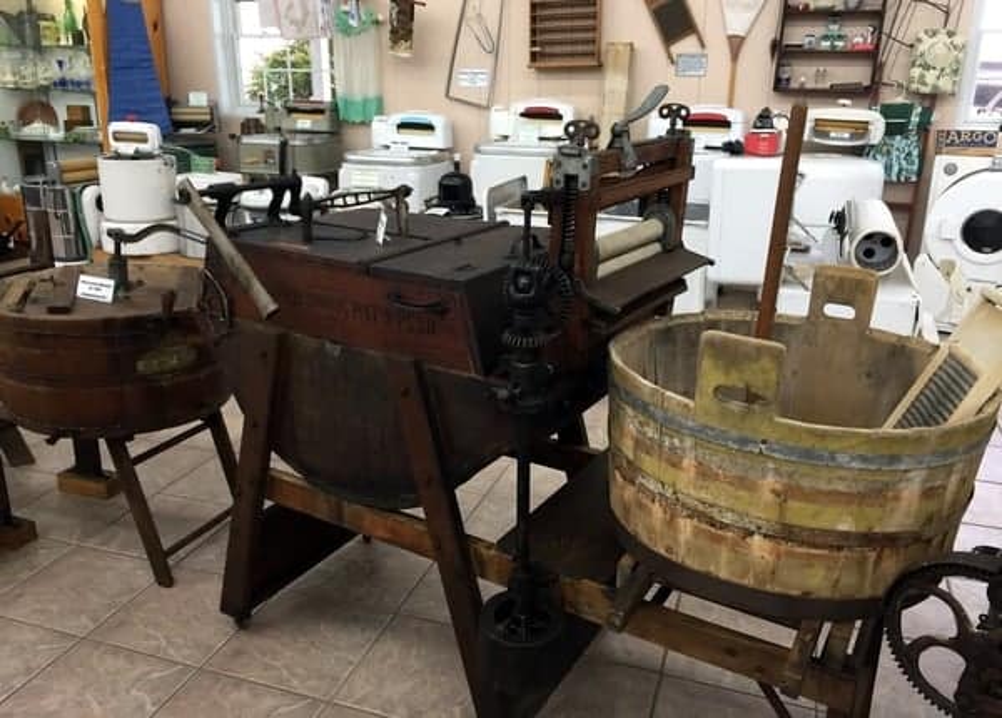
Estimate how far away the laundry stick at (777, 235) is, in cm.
137.5
